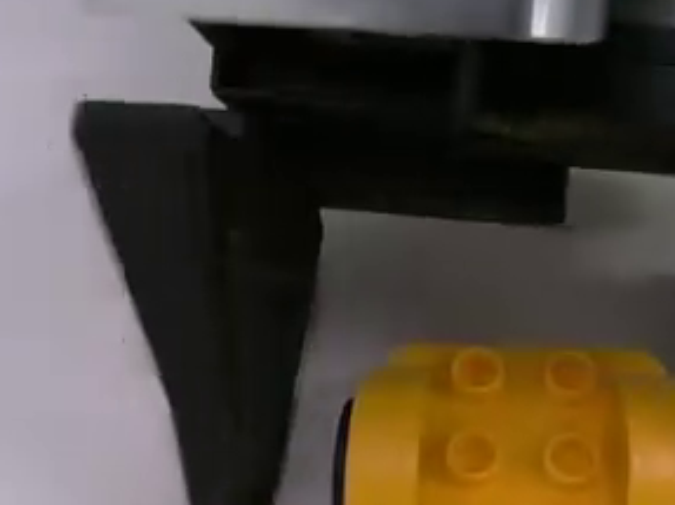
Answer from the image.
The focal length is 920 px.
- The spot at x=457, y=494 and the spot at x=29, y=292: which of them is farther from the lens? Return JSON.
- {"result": "spot at x=29, y=292"}
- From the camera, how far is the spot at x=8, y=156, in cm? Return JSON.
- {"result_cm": 23.7}
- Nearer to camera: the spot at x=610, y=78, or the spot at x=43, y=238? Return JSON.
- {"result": "spot at x=610, y=78"}
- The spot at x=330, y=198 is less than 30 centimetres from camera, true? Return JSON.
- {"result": true}
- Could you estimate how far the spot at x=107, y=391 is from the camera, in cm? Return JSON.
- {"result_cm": 19.1}
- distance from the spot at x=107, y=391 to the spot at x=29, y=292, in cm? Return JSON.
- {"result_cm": 3.3}
